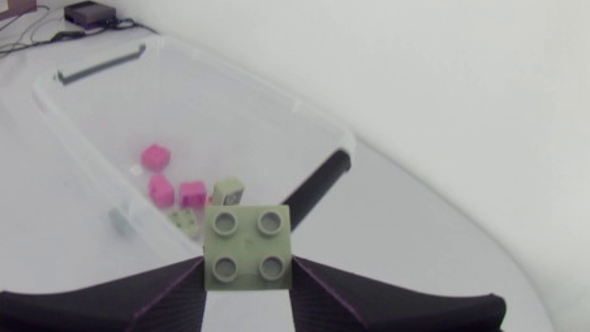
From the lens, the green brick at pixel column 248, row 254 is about 0.100 m away.
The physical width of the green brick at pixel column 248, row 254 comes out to 0.029 m.
